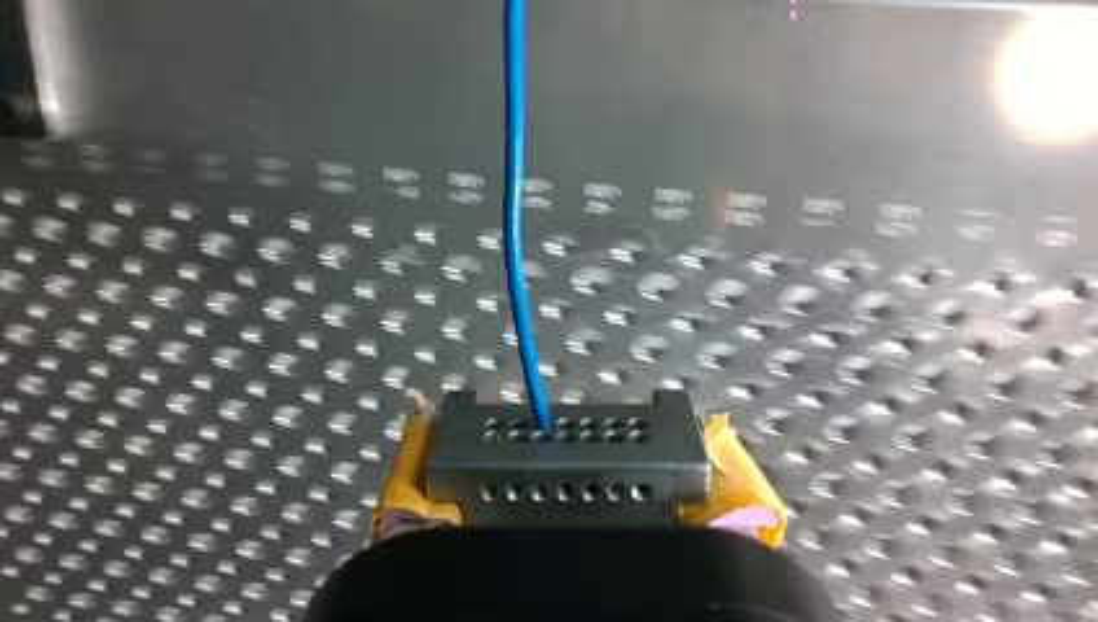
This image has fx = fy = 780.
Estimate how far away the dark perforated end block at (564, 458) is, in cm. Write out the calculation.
Real size ≈ 4.0 cm
Endpoints: (431, 458), (705, 458)
Size in the image = 705 − 431 = 274 px
Depth = focal length × real size / size in the image = 780 × 4.0 / 274 = 11.4 cm
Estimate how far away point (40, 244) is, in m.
0.259
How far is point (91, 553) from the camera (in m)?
0.310
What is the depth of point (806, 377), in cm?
23.1
